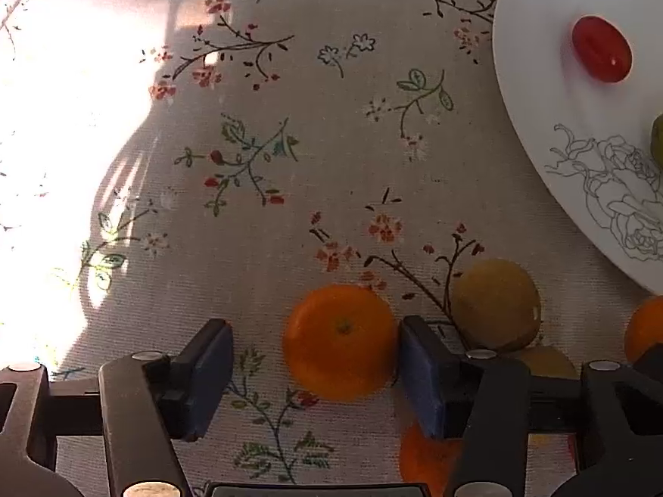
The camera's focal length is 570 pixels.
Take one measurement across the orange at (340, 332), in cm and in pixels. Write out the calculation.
Real size ~ 3.0 cm
Opposite edges: (340, 284), (340, 402)
Size in pixels = 402 - 284 = 118 px
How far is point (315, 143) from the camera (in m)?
0.19
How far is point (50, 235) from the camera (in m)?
0.17
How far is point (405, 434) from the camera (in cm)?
14.1
